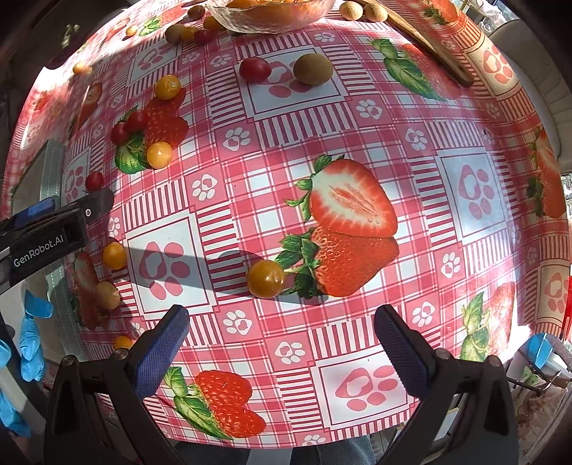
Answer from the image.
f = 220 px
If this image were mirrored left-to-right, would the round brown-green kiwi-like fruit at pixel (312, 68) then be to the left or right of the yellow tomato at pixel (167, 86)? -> Left.
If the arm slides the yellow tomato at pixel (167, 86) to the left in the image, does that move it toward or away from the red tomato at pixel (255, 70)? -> Away from.
